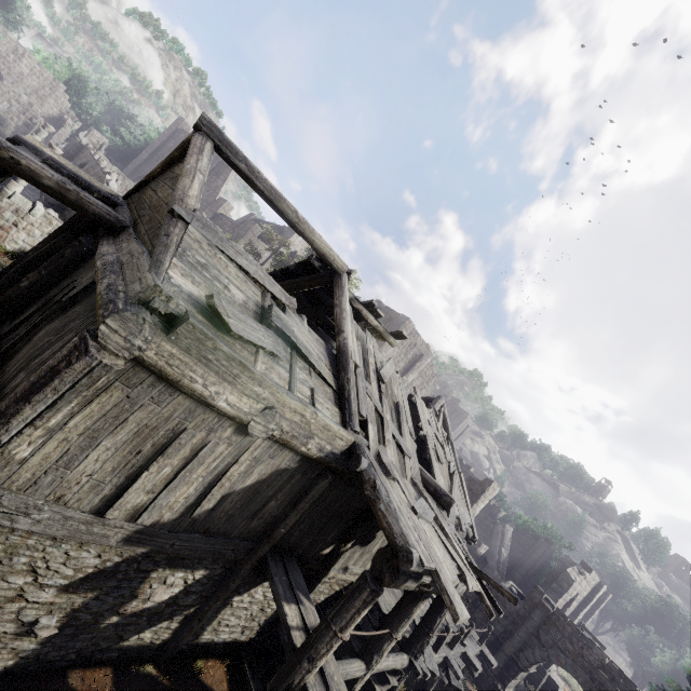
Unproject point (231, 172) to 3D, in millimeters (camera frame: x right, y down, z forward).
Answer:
(-12271, -18668, 37219)

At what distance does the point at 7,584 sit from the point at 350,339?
709 cm

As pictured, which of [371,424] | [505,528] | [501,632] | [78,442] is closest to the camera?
[78,442]

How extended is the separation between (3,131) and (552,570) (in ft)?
192

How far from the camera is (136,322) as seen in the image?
4062 mm

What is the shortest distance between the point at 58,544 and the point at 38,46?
4719cm

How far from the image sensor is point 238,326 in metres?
5.21

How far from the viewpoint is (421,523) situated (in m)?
6.98

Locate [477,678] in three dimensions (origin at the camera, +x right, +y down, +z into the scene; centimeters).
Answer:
(608, 1532, 1589)

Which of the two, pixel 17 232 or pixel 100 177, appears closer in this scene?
pixel 17 232

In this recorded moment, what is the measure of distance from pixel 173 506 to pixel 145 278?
3.54 metres

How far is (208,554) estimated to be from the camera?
20.6 ft

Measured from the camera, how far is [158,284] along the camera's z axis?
4.28 metres

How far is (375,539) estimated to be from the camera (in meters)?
9.77

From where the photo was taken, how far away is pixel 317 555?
330 inches

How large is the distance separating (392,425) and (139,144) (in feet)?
195

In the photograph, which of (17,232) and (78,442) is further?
(17,232)

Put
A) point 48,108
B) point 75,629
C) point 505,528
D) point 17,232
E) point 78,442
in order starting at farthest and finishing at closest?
point 48,108
point 505,528
point 17,232
point 75,629
point 78,442

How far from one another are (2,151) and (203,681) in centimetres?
1080

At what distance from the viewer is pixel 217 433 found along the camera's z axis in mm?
5406

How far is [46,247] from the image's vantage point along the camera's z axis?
8484 mm

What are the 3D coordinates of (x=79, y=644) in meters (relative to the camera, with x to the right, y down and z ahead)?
(-4.30, 4.83, 5.59)

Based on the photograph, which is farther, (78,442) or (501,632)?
(501,632)
